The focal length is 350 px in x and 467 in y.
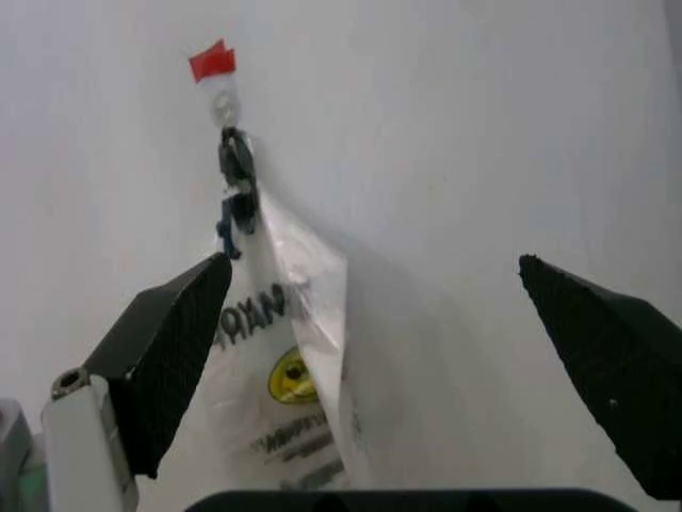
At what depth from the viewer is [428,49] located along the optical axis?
41.4 cm

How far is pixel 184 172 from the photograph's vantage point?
466mm

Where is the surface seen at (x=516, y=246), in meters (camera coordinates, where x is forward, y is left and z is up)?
(0.426, -0.222, 0.011)

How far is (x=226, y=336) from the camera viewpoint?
1.522 ft

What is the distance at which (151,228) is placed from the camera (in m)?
0.480

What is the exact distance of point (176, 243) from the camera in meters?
0.478

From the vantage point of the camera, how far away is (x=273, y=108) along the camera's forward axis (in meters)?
0.444

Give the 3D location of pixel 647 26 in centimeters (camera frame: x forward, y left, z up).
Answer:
(38.3, -34.7, 19.5)

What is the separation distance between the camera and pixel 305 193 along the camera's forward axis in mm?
451

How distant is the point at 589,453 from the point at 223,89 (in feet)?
1.951

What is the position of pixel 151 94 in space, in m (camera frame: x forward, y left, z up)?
(0.460, 0.249, 0.165)

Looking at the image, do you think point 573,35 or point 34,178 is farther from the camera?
point 34,178

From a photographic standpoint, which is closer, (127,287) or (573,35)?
(573,35)

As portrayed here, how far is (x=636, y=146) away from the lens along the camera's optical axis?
398 mm

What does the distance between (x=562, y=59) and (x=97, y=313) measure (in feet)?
2.185

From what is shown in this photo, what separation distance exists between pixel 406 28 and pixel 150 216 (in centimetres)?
38.5

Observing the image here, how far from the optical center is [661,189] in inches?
15.75

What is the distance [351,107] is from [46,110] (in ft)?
1.406

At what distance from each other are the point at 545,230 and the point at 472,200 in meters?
0.092

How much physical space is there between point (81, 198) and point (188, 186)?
0.538 ft
